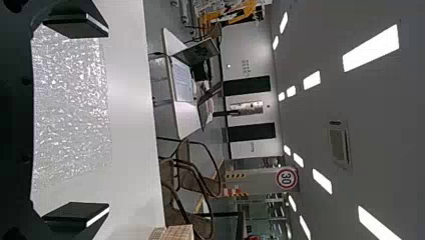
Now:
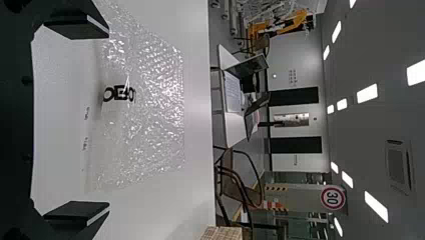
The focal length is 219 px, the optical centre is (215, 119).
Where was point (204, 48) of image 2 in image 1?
[139, 25]
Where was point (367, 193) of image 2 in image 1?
[315, 170]
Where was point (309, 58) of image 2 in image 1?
[260, 48]
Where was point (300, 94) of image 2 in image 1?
[253, 83]
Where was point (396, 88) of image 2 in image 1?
[334, 74]
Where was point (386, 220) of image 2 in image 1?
[330, 192]
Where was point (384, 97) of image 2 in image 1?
[325, 83]
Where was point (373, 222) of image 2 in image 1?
[320, 195]
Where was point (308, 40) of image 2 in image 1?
[258, 30]
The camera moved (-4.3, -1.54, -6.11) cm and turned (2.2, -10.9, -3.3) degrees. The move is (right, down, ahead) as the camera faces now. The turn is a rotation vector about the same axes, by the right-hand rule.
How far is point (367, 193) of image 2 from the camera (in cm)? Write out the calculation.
In image 1: (315, 170)
Lens distortion: small
Corrected for the turn = (315, 170) rotated by (-2.2, 10.9, 3.3) degrees = (368, 193)
Shift in x = 368 - 367 = 1 px, too small to triangulate
Estimated depth ~ 454.1 cm
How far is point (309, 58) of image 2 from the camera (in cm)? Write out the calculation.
In image 1: (260, 48)
Lens distortion: small
Corrected for the turn = (260, 48) rotated by (-2.2, 10.9, 3.3) degrees = (309, 57)
Shift in y = 57 - 58 = -1 px, too small to triangulate
Estimated depth ~ 692.4 cm
